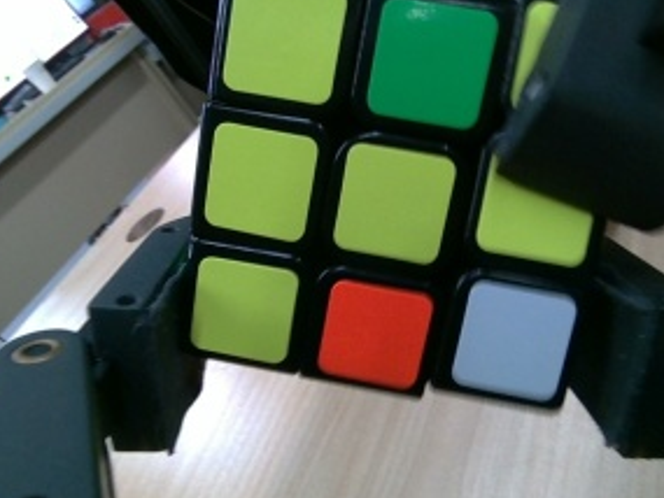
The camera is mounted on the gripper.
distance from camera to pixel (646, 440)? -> about 0.075 m
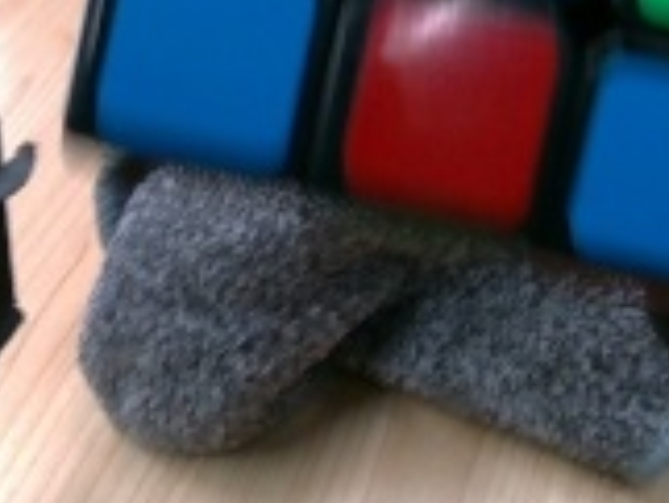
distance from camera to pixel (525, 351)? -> about 0.198 m
